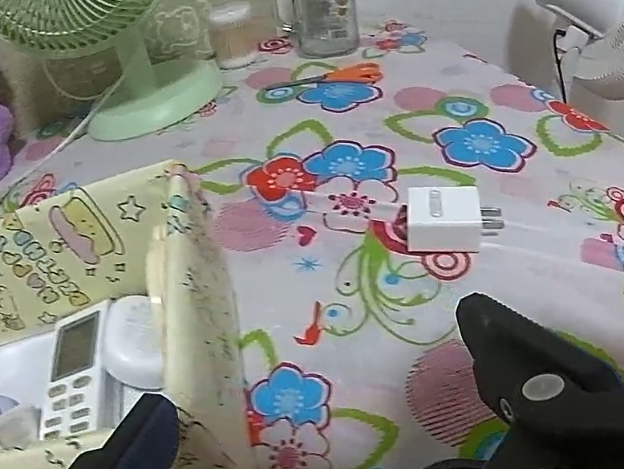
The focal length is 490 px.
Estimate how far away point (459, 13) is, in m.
0.764
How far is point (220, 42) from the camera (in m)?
0.557
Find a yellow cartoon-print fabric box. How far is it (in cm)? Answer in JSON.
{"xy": [5, 279], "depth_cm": 23.5}
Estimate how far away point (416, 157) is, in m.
0.387
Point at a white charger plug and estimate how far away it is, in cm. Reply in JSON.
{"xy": [446, 218], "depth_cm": 29.3}
